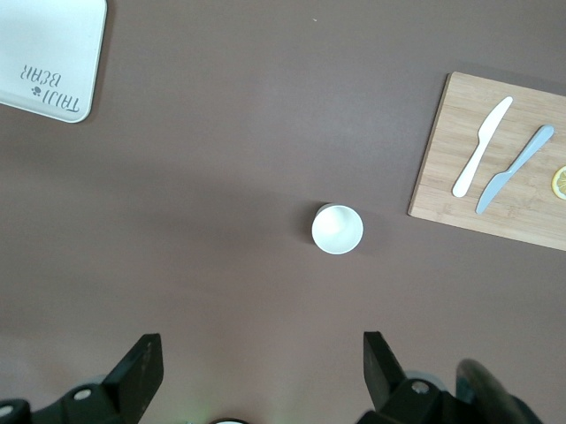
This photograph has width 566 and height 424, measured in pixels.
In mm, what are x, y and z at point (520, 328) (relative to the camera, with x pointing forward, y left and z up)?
(627, -436, -213)

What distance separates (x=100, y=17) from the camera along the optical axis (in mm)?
541

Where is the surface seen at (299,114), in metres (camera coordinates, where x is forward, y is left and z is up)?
(0.566, -0.024, 0.164)

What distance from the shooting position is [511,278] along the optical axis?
61.0 centimetres

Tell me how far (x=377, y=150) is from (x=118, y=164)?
445mm

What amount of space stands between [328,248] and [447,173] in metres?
0.235

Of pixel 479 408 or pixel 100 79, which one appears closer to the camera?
pixel 479 408

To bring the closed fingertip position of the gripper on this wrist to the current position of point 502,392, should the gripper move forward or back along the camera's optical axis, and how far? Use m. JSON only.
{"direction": "back", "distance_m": 0.066}

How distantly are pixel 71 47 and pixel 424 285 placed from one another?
2.379ft

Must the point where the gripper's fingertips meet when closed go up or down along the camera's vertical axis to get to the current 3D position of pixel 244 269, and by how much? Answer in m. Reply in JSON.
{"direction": "down", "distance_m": 0.043}

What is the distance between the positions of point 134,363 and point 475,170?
584 millimetres

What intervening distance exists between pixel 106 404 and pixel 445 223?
0.597 metres

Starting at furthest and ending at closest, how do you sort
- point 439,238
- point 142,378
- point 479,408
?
point 439,238 > point 142,378 > point 479,408

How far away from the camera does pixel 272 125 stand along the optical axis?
0.571m

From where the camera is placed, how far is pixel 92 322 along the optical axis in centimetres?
64.9

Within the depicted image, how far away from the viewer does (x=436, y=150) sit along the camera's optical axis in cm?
55.8

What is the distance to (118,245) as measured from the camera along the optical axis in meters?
0.617

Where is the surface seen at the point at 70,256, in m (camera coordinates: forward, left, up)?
(0.624, 0.394, -0.080)

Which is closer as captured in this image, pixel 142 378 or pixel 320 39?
pixel 142 378

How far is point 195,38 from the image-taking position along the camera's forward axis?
1.796 feet

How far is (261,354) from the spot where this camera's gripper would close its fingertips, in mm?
534

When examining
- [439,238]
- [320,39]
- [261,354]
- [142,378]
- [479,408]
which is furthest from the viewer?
[261,354]

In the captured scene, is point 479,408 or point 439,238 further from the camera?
point 439,238

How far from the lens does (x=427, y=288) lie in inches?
24.32

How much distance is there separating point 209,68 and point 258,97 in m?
0.093

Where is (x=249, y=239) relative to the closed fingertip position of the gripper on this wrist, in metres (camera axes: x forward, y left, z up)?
(0.445, 0.051, 0.013)

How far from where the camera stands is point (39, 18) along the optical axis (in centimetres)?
54.4
